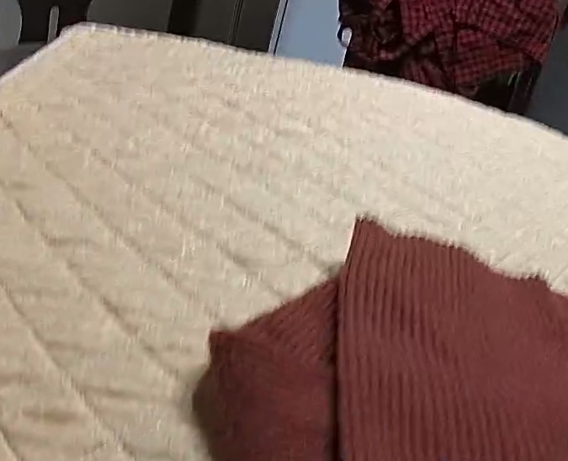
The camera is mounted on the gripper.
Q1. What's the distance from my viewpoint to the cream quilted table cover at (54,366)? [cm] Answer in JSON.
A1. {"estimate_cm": 16}

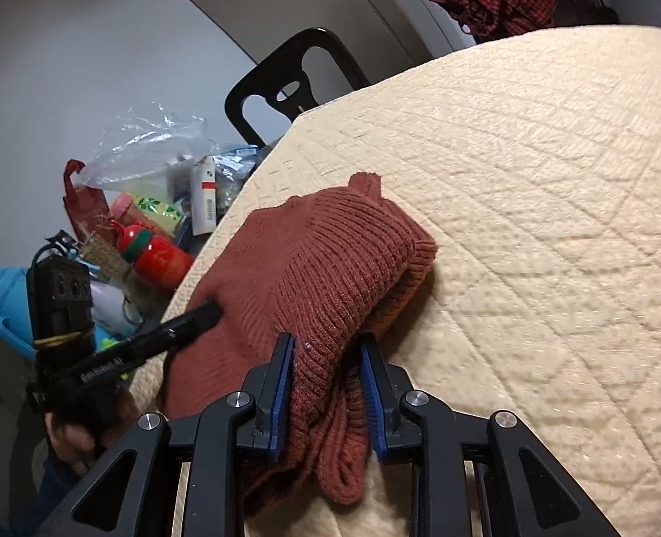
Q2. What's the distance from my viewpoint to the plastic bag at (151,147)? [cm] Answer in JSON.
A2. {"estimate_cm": 39}

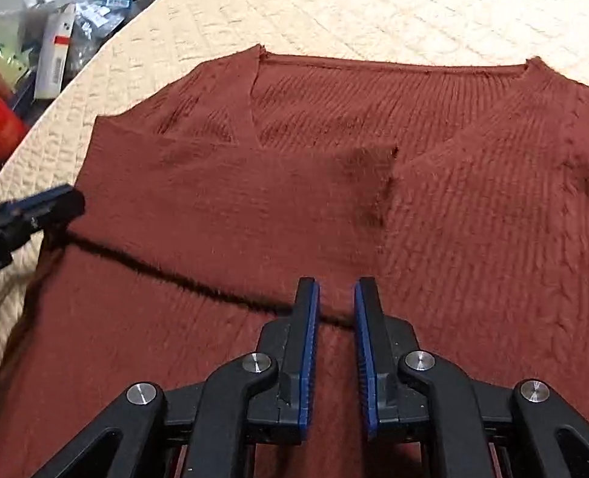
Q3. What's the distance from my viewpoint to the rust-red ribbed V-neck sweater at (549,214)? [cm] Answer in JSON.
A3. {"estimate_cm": 12}

